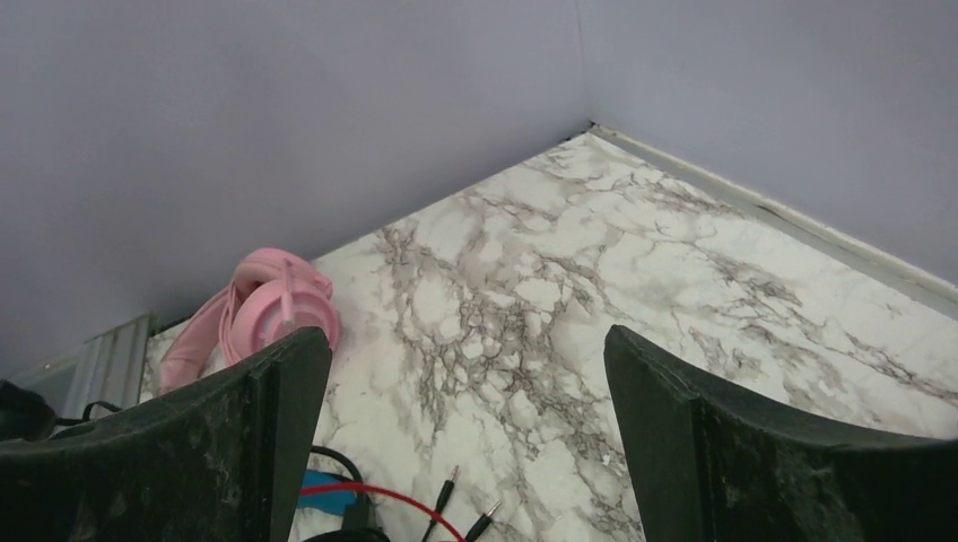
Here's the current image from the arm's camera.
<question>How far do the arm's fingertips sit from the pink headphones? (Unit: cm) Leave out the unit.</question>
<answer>37.5</answer>
